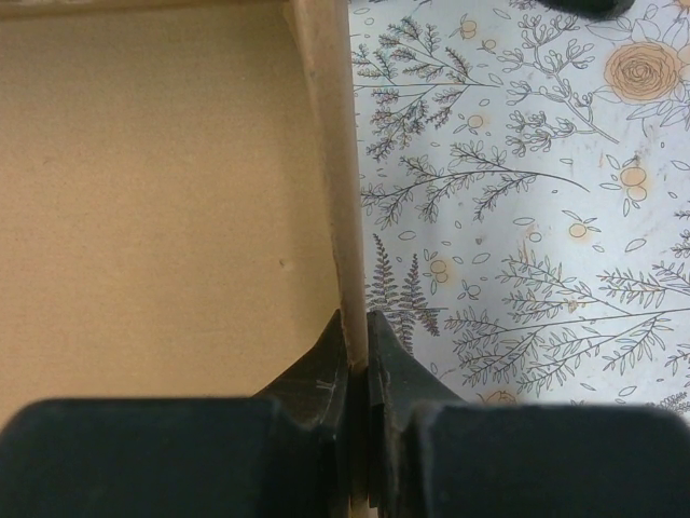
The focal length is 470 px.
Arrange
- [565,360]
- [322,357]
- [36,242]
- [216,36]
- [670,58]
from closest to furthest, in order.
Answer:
[322,357]
[216,36]
[36,242]
[565,360]
[670,58]

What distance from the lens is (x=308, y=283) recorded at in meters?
0.16

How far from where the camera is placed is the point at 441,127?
289mm

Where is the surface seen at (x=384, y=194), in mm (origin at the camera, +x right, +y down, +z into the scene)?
(25, -40, 289)

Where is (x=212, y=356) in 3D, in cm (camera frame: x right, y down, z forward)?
(-4.8, 3.6, 17.3)

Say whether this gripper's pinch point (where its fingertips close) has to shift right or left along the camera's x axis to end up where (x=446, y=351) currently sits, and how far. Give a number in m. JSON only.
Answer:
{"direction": "right", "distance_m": 0.052}

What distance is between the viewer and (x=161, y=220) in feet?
0.50

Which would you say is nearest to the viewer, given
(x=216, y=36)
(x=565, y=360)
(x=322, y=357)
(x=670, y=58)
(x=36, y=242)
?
(x=322, y=357)

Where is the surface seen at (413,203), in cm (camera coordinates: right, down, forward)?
(4.2, -3.4, 28.3)

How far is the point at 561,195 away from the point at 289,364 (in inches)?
7.16

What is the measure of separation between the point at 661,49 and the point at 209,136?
10.48 inches

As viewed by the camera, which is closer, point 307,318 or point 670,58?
point 307,318

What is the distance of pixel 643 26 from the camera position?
267 mm

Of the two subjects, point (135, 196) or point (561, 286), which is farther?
point (561, 286)

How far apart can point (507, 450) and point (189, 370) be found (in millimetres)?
164

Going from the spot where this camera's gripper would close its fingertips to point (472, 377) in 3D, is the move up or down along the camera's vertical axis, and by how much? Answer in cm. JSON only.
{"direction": "down", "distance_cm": 4.4}

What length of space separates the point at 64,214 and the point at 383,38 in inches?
9.55

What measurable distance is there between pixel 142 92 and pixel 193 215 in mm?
39

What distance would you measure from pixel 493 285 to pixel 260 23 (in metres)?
0.18

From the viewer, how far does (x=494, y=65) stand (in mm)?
289

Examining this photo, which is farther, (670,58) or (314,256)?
(670,58)

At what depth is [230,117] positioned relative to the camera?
5.57 inches

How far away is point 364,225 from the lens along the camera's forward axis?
0.29 metres

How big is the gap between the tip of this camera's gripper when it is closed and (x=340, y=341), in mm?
36

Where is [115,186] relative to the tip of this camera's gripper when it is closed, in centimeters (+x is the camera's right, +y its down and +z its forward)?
(-7.8, -4.3, 0.2)

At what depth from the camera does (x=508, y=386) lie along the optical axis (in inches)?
9.52

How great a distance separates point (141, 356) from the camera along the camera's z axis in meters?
0.17
